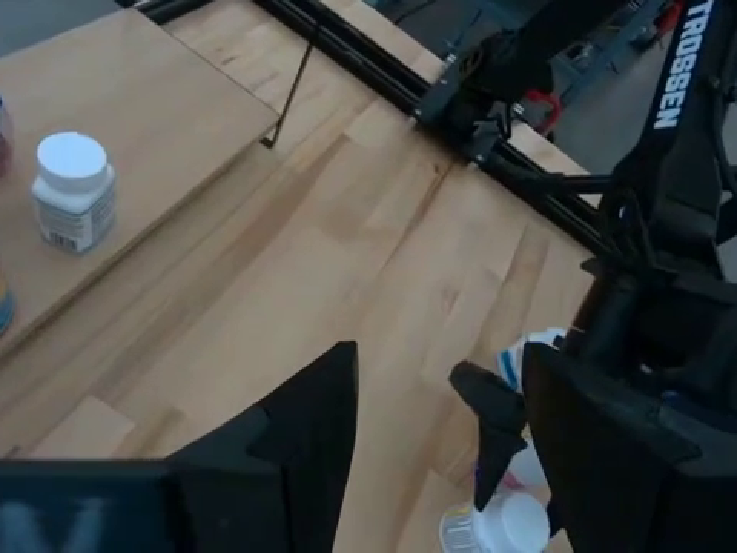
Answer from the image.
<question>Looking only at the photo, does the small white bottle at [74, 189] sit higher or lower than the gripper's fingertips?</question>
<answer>higher</answer>
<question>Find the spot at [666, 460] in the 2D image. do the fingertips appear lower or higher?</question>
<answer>higher</answer>
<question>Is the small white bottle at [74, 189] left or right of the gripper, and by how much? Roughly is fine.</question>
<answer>left 9 inches</answer>
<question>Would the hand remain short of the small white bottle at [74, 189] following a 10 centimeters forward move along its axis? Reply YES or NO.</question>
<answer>YES</answer>
